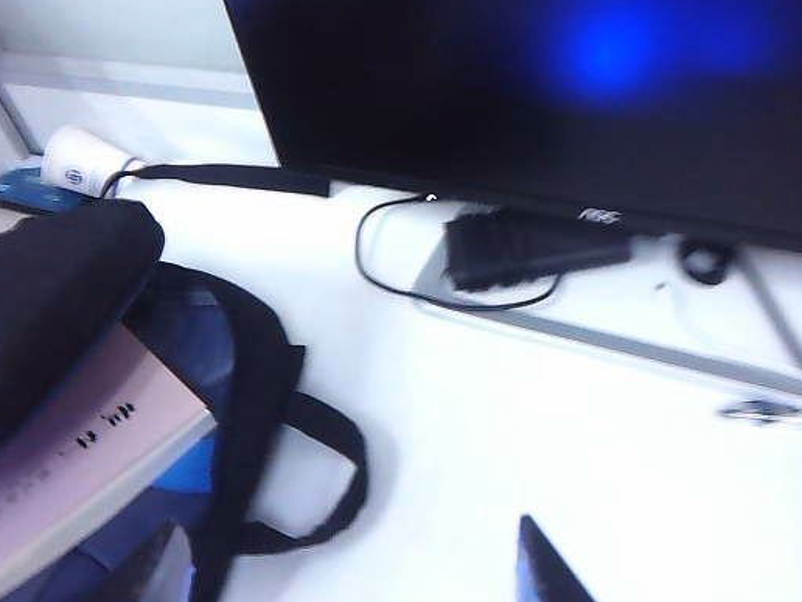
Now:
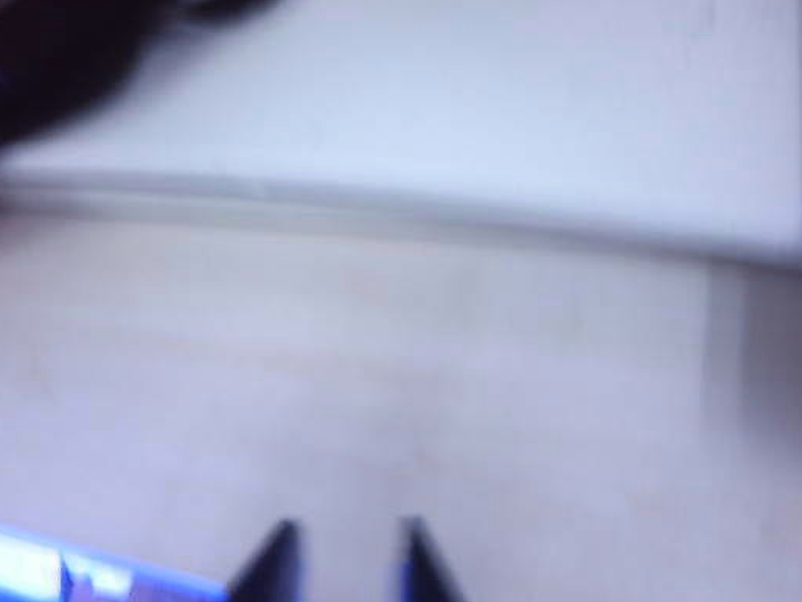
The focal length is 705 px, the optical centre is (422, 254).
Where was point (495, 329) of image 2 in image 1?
out of view
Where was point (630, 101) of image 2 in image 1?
out of view
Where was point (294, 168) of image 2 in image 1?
out of view
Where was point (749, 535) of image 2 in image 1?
out of view
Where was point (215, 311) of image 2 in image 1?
out of view
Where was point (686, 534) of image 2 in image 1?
out of view
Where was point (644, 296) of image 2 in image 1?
out of view
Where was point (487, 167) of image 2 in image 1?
out of view
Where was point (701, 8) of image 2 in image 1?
out of view
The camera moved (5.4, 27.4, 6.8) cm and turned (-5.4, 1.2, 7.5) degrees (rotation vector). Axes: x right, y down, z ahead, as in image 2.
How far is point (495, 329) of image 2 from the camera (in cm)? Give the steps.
Same point in image 1: out of view, so can't triangulate
Depth by eye: about 29.4 cm
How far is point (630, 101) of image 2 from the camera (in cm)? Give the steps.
Same point in image 1: out of view, so can't triangulate
Depth by eye: about 28.2 cm
